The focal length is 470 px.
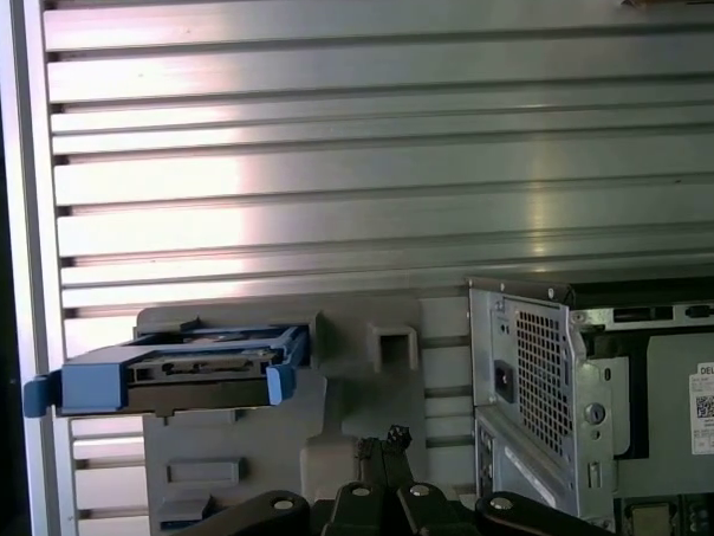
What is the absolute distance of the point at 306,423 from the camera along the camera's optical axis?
0.358 meters

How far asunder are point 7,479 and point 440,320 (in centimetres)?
130.7

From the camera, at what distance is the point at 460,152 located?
1.211ft

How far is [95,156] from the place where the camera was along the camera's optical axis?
1.184ft

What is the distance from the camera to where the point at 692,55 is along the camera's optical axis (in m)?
0.375

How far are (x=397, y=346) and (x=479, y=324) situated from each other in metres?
0.068

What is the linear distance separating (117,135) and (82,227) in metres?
0.077

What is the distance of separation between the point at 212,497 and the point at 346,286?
0.193 meters

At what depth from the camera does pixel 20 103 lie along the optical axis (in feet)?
1.174

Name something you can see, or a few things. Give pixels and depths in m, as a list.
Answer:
- blue carrier bracket (95, 382): 0.204 m

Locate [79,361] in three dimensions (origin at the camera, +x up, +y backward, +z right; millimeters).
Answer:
(-44, -215, -129)

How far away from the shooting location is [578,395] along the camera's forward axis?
0.199 meters

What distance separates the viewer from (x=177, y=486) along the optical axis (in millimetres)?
345

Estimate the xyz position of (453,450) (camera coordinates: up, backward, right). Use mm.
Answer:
(-145, -370, 77)

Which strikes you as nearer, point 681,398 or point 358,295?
point 681,398

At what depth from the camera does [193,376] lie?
0.210m

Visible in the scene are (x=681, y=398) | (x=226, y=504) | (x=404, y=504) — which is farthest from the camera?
(x=226, y=504)

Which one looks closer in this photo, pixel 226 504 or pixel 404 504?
pixel 404 504
